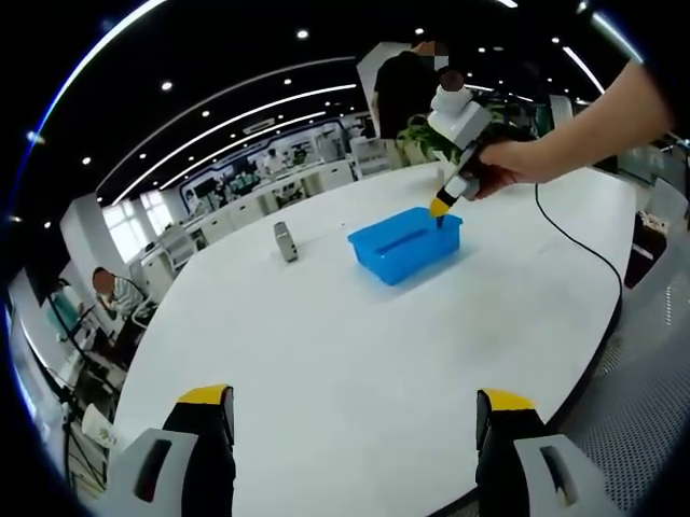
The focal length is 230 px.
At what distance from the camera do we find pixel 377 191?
80.4 cm

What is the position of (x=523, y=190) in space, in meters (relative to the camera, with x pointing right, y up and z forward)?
(0.520, 0.281, 0.532)

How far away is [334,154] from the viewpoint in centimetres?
297.9

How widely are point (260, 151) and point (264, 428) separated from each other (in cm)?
587.6

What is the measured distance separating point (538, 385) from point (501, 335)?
73 mm

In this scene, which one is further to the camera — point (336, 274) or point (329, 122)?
point (329, 122)

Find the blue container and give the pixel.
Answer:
(404,245)

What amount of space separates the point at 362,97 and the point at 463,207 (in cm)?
567.9

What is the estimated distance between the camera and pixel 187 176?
4.24 metres

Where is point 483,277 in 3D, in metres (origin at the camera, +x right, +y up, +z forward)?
(0.179, 0.003, 0.288)

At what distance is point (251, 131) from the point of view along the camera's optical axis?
4234mm

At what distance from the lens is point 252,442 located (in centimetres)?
17.3

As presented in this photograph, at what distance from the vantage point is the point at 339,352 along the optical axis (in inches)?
9.99

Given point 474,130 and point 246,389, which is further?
point 246,389

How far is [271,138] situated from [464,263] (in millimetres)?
5813

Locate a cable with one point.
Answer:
[582,246]

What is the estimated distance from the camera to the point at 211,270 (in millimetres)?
621

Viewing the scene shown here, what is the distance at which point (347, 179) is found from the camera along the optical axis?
2.58 metres

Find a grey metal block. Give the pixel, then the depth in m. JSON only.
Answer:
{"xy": [285, 240], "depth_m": 0.460}

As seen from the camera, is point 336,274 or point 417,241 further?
point 336,274
